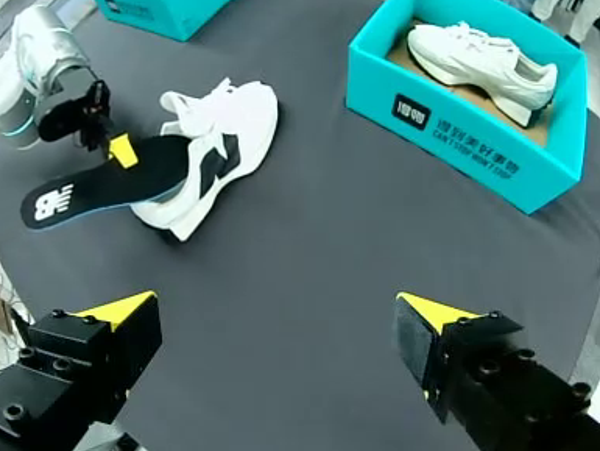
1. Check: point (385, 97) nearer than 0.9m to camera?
Yes.
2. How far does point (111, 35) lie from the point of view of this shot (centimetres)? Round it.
65cm.
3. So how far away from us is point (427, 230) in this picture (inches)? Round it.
18in.
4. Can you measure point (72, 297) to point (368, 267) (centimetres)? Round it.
50cm.
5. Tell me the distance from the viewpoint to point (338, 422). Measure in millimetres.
398mm.
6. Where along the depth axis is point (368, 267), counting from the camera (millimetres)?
452mm.
